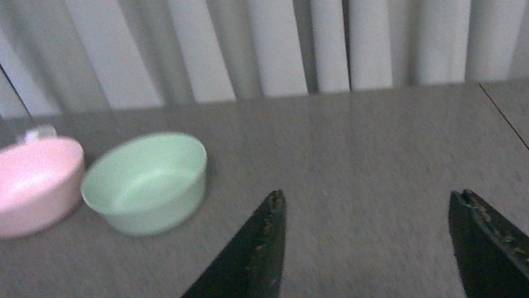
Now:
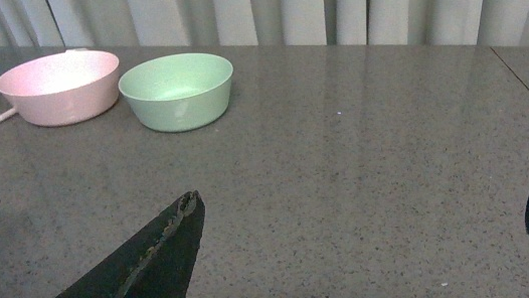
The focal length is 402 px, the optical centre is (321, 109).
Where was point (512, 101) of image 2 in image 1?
[506, 158]
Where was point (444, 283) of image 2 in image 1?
out of view
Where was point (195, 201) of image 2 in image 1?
on the gripper
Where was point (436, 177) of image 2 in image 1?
[433, 278]
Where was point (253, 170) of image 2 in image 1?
hidden
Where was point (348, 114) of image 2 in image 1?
[334, 192]
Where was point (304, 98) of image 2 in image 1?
[286, 172]
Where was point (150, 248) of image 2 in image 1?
on the gripper
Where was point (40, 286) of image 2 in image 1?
out of view
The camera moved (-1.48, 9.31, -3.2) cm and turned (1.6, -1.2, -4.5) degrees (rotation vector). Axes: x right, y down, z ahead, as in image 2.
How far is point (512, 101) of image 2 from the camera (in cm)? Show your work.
Match in image 1: (506, 158)
Lens distortion: small
Without the rotation = (506, 158) rotated by (-1.6, 1.2, 4.5) degrees = (512, 185)
Parallax in y = 185 − 101 = 84 px
Pixels from centre = 185 − 109 = 76 px
Depth = (focal length × move down − pixels from centre × move ahead) ÷ parallax = (402 × 9.31 − 76 × (-3.2)) ÷ 84 = (3742.62 − (-243.2)) ÷ 84 = 3985.82 ÷ 84 = 47.5 cm
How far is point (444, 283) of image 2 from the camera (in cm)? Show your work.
Match in image 1: out of view, so can't triangulate
Estimated depth ≈ 25.6 cm
